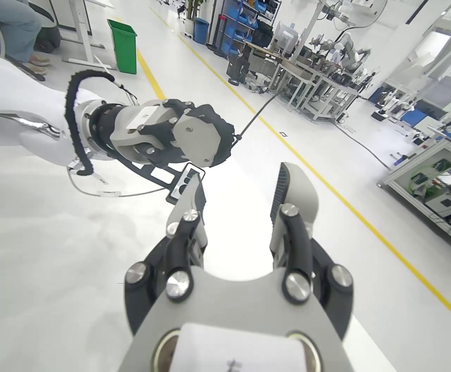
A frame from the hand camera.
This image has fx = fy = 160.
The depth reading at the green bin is six feet.
